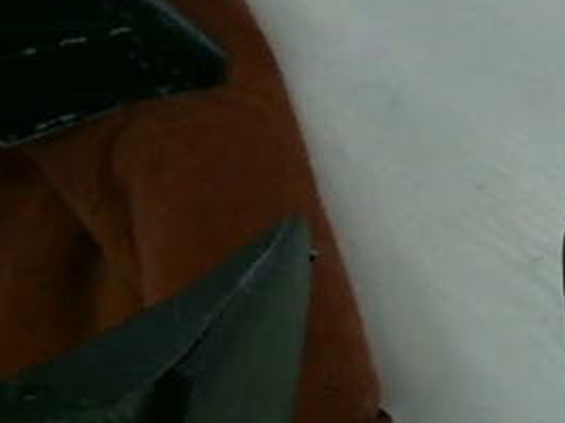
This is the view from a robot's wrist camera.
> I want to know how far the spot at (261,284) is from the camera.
Estimated at 11.5 cm.
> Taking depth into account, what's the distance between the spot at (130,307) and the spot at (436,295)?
Best guess: 9.4 cm.
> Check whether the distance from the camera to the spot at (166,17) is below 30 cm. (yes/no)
yes
